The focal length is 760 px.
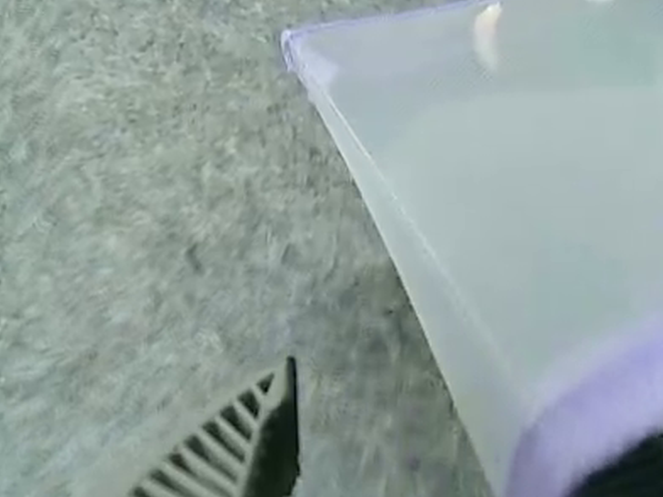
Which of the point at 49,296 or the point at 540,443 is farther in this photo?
the point at 49,296

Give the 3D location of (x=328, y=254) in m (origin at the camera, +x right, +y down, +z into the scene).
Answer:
(-0.001, 0.002, 0.258)

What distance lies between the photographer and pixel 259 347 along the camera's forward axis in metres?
0.248

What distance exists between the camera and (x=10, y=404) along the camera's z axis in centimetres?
24.5

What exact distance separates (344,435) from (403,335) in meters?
0.037

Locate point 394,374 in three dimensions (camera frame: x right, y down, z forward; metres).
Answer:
(0.020, 0.041, 0.244)

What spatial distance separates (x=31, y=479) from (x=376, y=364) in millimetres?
111

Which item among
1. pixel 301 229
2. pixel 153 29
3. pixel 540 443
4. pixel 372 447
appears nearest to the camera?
pixel 540 443

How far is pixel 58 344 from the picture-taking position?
251 mm

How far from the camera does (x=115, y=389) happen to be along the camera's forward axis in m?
0.245

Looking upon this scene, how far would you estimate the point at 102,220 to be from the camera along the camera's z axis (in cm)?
26.5

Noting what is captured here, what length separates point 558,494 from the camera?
0.298 ft

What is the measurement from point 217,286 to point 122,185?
0.166 feet

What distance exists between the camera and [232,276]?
25.7cm

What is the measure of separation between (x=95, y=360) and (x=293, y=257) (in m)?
0.072

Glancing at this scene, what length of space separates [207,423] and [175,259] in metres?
0.159

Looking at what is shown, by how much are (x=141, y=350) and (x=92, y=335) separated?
17 mm

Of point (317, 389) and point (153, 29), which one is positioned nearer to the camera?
point (317, 389)

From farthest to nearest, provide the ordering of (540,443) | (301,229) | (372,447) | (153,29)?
(153,29)
(301,229)
(372,447)
(540,443)

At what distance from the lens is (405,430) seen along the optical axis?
0.783 feet

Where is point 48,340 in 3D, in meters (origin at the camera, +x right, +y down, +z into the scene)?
(-0.092, 0.030, 0.251)

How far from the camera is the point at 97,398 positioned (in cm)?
24.5
